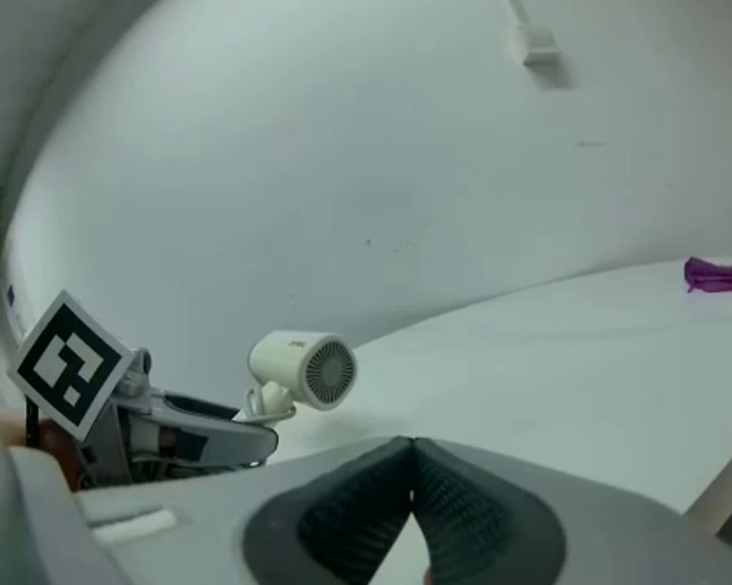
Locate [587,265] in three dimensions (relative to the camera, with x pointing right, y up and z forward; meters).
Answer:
(0.559, 0.078, 0.529)

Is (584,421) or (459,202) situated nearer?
(584,421)

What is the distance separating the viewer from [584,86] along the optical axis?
16.98 inches

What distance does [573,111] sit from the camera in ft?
1.50

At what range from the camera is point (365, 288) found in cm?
68.0

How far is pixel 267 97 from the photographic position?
0.62m

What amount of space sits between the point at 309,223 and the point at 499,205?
47.5 cm

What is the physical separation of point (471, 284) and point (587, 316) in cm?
28.8

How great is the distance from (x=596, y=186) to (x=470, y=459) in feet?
2.44

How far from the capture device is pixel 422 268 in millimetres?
635

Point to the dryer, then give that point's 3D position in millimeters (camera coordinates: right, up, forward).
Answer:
[303, 370], at (-57, -69, 231)

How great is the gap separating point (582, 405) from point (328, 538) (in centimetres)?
28.7

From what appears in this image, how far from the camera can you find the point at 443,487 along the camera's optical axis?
0.07 metres

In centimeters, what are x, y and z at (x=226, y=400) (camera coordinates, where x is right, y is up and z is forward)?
(-52.4, -38.6, 90.0)

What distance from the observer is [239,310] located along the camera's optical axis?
0.79 metres

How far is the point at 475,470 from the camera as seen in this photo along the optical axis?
2.61 inches

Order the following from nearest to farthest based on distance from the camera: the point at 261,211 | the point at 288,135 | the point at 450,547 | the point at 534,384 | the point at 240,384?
the point at 450,547
the point at 534,384
the point at 288,135
the point at 261,211
the point at 240,384

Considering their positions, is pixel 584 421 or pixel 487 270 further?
pixel 487 270
